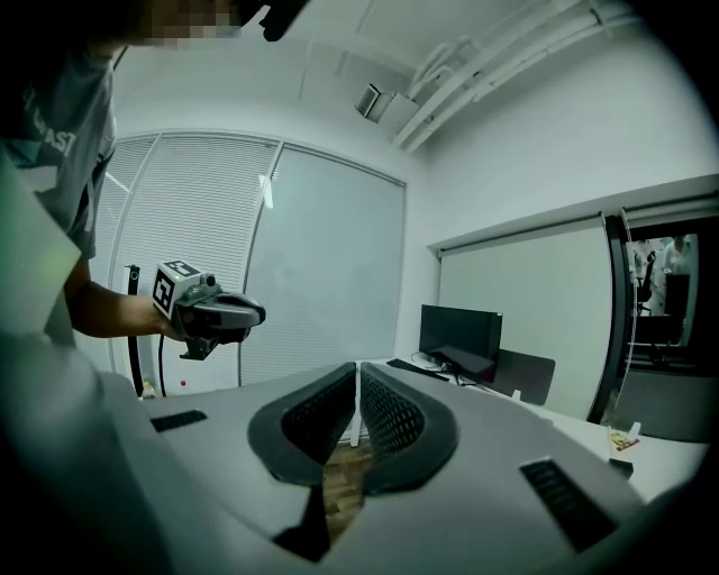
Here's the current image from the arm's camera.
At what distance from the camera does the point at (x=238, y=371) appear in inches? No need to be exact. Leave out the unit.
36
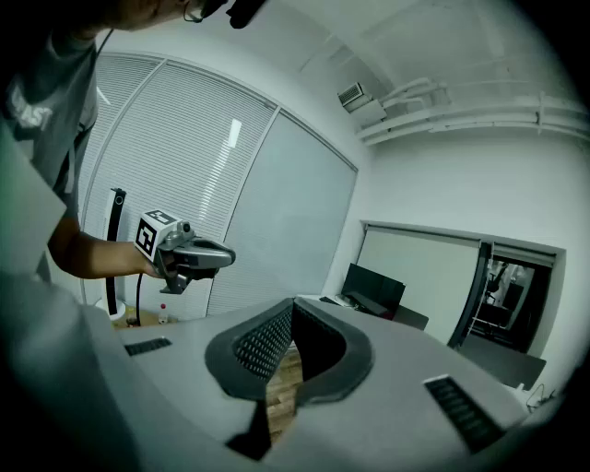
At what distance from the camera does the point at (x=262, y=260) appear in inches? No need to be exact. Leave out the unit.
45
